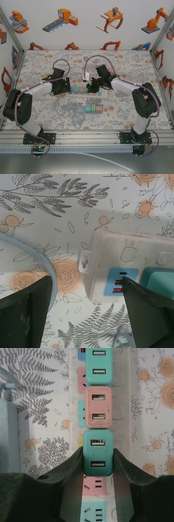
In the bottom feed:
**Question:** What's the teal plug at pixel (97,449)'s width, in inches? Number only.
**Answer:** 1.0

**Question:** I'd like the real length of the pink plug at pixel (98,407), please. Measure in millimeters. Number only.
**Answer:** 39

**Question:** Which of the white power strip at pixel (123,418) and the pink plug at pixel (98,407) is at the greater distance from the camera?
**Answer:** white power strip

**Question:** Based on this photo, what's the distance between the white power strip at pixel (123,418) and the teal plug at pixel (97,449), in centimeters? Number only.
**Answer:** 7.1

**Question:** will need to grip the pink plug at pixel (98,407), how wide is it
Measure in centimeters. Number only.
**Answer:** 2.4

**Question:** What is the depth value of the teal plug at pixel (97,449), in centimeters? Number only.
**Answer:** 12.8

